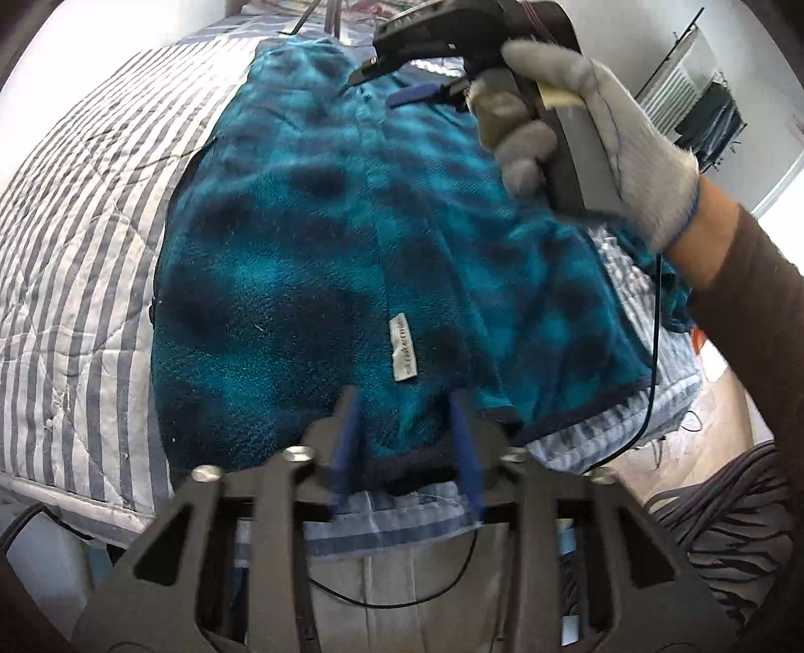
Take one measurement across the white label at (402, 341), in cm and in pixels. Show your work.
Physical span ~ 3.5 cm
Edge pixels: (400, 313), (406, 380)
Apparent span = sqrt((406 - 400)**2 + (380 - 313)**2) = 67 px
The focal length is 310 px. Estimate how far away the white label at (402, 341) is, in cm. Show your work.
Distance = focal length * physical span / apparent span = 310 * 3.5 / 67 = 16.2 cm
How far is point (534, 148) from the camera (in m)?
0.124
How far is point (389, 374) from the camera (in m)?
0.146
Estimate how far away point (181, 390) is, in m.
0.104
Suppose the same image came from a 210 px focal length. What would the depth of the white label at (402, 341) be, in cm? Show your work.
Distance = focal length * physical span / apparent span = 210 * 3.5 / 67 = 11.0 cm
